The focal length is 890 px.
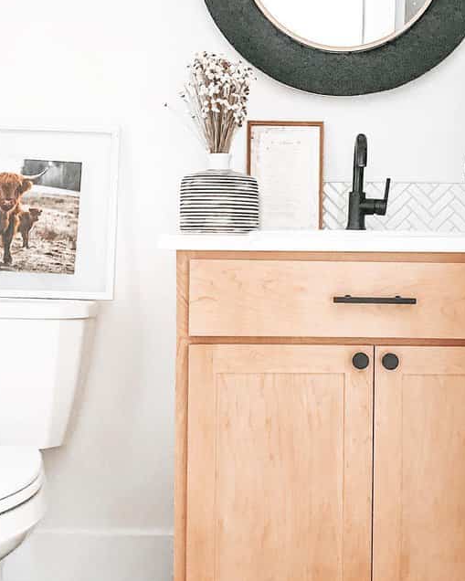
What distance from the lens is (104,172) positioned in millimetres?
2309

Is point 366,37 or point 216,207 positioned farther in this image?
point 366,37

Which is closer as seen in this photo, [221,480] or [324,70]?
[221,480]

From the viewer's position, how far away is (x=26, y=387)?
207 centimetres

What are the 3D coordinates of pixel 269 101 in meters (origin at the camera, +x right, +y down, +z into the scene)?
(0.09, -0.49, 2.29)

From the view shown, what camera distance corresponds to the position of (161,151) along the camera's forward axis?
230cm

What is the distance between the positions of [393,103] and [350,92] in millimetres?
121

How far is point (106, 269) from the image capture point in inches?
90.8

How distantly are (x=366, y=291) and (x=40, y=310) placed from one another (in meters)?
0.78

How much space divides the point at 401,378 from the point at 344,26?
1001 mm

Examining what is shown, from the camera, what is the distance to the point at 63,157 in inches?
91.0

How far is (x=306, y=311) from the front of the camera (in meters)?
1.72

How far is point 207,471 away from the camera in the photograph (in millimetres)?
1728

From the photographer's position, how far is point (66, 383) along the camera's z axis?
2113mm

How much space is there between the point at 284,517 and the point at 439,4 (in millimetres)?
1347

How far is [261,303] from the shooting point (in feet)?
5.65

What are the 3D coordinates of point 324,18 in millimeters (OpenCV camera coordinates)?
(235, -692, 2252)

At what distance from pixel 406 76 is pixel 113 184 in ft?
2.62

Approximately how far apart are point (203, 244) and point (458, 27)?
996mm

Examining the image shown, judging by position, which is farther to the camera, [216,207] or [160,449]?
[160,449]

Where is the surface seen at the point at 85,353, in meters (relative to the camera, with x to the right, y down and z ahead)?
(-0.35, 0.15, 2.19)
